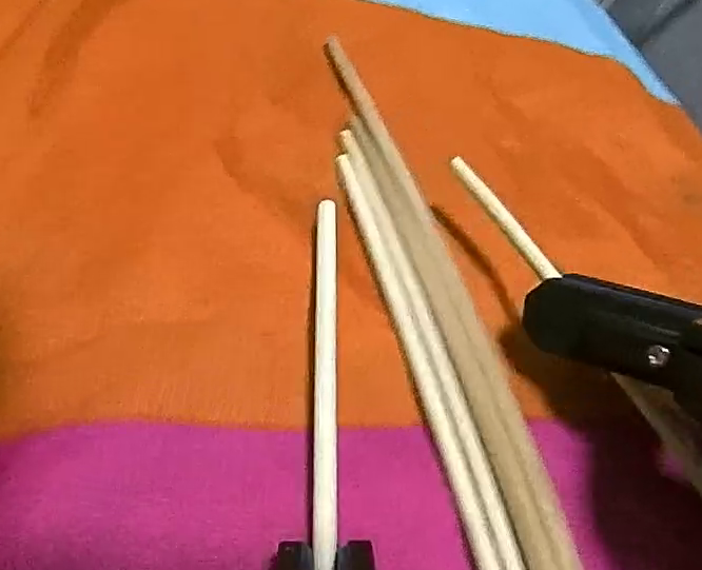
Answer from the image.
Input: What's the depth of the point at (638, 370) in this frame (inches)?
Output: Its depth is about 5.2 inches.
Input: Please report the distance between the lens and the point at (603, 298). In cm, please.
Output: I'd estimate 14.4 centimeters.
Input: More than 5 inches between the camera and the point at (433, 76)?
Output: Yes.
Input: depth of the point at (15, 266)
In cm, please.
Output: 14.1 centimeters, roughly.
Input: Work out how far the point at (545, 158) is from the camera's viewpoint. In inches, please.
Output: Around 9.2 inches.
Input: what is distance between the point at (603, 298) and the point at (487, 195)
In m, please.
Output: Best guess: 0.060 meters.
